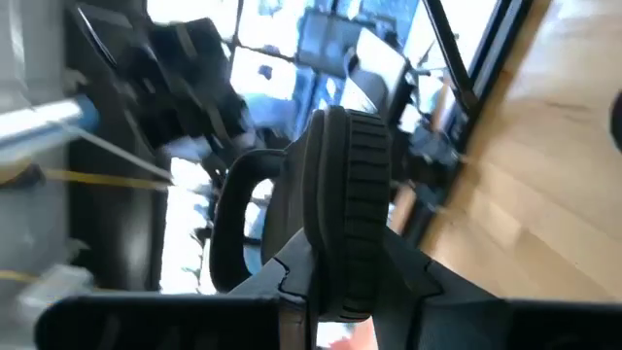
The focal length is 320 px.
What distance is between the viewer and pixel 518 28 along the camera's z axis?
49.2 cm

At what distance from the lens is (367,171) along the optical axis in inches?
3.42

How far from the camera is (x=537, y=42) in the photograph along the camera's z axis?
0.451 metres

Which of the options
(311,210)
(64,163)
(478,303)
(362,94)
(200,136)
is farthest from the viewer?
(64,163)

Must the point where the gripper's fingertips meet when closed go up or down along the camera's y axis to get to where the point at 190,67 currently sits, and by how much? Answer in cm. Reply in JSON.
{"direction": "up", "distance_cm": 12.6}

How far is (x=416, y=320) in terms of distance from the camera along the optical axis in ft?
0.194

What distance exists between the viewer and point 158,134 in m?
0.331

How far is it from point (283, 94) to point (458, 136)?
240.0 centimetres

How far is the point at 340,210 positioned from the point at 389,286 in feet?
0.073

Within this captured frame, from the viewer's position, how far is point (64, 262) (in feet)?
10.988

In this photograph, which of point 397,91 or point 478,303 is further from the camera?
point 397,91

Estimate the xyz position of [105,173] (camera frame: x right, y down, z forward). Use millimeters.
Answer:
(-2117, -41, 3171)

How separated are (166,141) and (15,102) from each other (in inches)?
114.97

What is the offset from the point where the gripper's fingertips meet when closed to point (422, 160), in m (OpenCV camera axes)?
(0.198, -0.051, 0.491)

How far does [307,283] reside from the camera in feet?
0.205

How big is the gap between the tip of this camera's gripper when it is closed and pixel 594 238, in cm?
36.2

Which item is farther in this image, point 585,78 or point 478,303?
point 585,78

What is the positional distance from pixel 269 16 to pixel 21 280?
10.602ft

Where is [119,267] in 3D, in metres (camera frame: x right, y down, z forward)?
(-2.176, 1.010, 3.485)

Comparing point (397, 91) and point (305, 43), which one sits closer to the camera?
point (397, 91)

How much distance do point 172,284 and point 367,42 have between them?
11.609 ft

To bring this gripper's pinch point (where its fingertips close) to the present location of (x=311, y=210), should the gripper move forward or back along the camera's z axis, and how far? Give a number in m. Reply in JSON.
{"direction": "back", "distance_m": 0.024}

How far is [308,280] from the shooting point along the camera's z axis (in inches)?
2.50

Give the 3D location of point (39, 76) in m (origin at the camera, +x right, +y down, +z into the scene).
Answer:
(-2.179, -0.804, 2.471)

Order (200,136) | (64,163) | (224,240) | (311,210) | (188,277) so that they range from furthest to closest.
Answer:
(188,277) > (64,163) > (200,136) > (224,240) > (311,210)

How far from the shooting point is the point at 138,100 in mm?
319

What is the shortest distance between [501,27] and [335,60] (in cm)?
226.2
